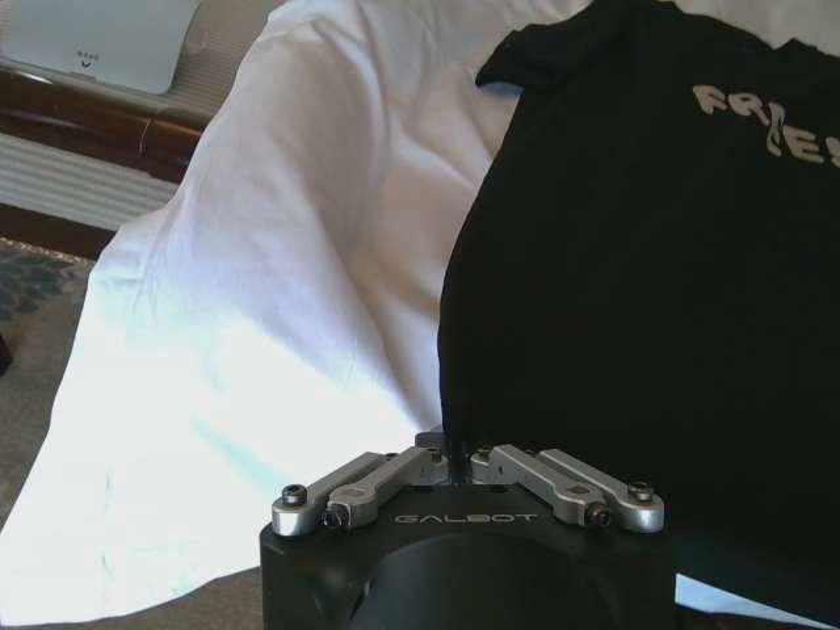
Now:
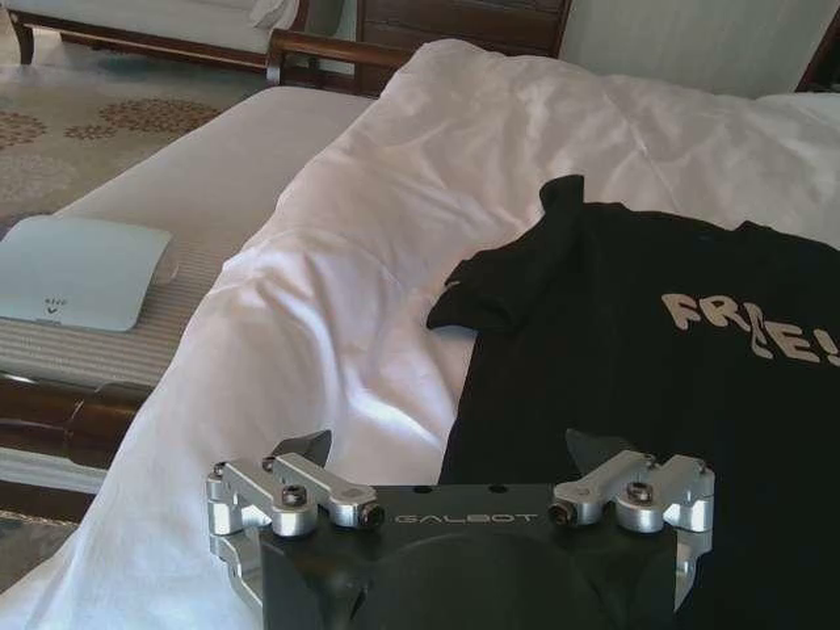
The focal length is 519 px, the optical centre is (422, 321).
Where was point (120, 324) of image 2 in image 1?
[156, 85]
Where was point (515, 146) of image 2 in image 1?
out of view
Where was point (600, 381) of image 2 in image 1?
[620, 153]
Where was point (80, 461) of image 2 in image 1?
[156, 173]
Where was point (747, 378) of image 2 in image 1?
[753, 172]
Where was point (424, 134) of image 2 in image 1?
out of view
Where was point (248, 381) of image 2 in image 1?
[311, 100]
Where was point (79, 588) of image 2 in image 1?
[194, 220]
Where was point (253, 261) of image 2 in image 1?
[303, 9]
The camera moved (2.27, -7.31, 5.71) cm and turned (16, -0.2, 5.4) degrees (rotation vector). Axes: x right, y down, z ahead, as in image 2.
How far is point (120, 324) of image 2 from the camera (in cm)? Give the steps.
In image 1: (156, 85)
Lens distortion: small
Corrected for the turn = (156, 85) rotated by (-16, 0.2, -5.4) degrees = (165, 267)
Disparity in y = 267 - 324 = -57 px
Pixels from centre = 267 - 321 = -54 px
Depth = (focal length * move down - pixels from centre * move ahead) / disparity = (519 * (-7.31) - (-54) * 5.71) / (-57) = (-3793.89 - (-308.34)) / (-57) = -3485.55 / (-57) = 61.2 cm
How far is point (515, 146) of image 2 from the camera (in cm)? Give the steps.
In image 1: out of view, so can't triangulate
Depth by eye ≈ 80.4 cm
